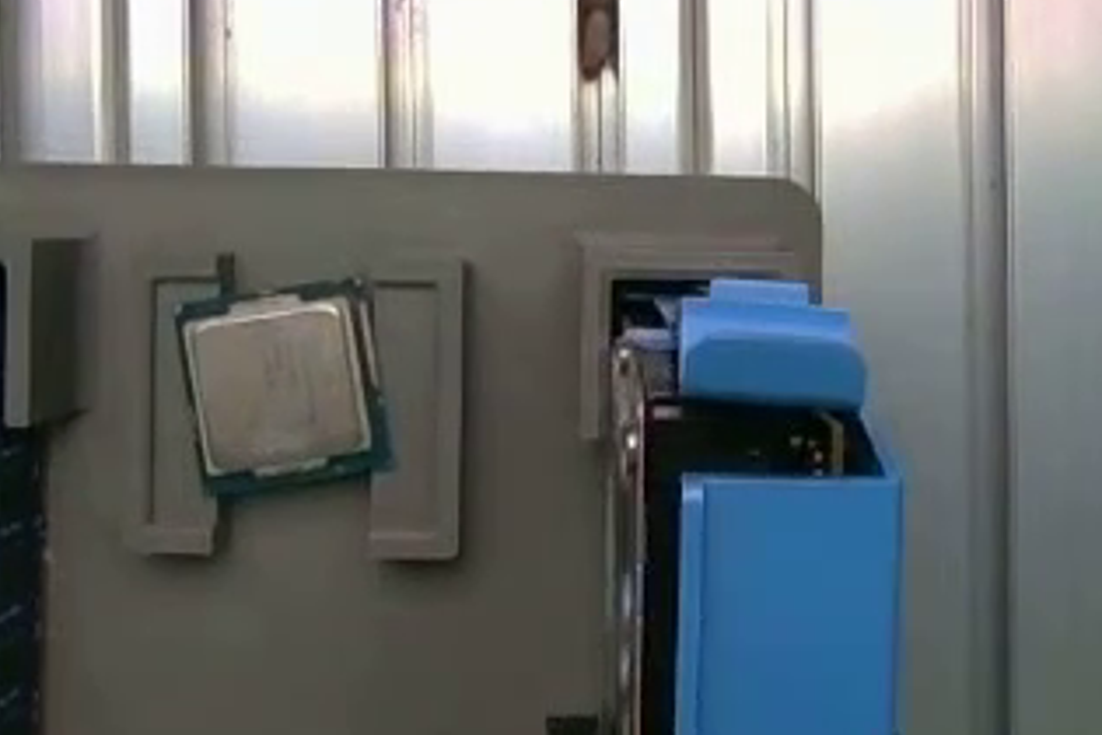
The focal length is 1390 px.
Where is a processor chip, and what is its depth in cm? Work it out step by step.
Position in the image: (285, 390)
Edges: (269, 291), (300, 481)
Size in pixels = √((300 − 269)² + (481 − 291)²) = 193 px
Actual size ≈ 3.7 cm
Distance from the camera = focal length × actual size / size in pixels = 1390 × 3.7 / 193 = 26.6 cm
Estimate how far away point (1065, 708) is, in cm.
28.9
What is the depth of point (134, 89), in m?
0.284
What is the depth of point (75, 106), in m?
0.283
